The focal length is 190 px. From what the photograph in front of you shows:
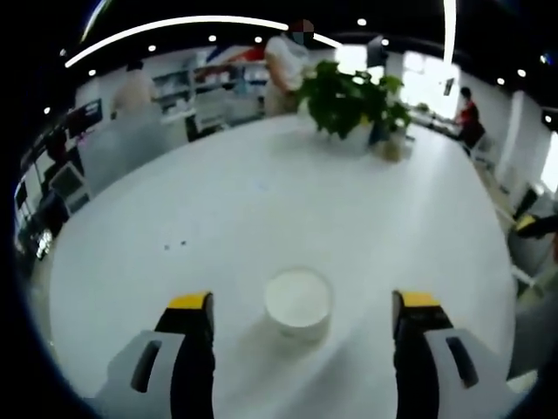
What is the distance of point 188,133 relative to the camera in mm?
1992

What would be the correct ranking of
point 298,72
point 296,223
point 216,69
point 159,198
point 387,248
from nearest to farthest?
point 387,248, point 296,223, point 159,198, point 298,72, point 216,69

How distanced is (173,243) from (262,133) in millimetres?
626

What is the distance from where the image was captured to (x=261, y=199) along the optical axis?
0.358m

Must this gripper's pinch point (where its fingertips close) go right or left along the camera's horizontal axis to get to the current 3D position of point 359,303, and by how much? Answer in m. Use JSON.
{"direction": "right", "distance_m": 0.077}

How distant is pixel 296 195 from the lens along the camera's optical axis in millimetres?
367

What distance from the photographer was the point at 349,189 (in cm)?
39.0

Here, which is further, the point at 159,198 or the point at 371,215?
the point at 159,198

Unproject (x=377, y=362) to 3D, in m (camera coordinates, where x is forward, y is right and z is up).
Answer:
(0.137, 0.085, -0.158)

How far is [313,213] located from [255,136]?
1.754 feet

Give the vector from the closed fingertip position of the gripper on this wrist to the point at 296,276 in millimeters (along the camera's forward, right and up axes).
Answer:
(18, 1, 1)

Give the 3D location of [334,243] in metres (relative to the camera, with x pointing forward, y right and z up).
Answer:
(0.274, 0.054, -0.043)

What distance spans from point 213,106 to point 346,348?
2724mm

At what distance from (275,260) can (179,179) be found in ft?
1.282

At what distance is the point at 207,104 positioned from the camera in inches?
76.29

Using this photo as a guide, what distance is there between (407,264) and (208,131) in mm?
2638

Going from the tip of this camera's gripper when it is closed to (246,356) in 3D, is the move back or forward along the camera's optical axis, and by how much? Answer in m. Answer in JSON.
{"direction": "forward", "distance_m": 0.022}

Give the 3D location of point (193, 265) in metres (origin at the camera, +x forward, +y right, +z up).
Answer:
(0.232, -0.151, -0.074)

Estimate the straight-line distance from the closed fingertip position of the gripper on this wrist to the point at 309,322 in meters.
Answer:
0.028

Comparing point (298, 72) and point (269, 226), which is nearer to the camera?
point (269, 226)

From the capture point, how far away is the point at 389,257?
0.819ft

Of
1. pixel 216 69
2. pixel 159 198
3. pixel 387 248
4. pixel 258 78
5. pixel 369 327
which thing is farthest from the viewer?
pixel 258 78

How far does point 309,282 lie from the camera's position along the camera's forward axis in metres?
0.138

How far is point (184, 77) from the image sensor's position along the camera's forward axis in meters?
2.854

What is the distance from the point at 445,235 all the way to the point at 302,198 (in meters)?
0.304

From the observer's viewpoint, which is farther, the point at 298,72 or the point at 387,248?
the point at 298,72

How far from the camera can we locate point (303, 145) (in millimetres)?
604
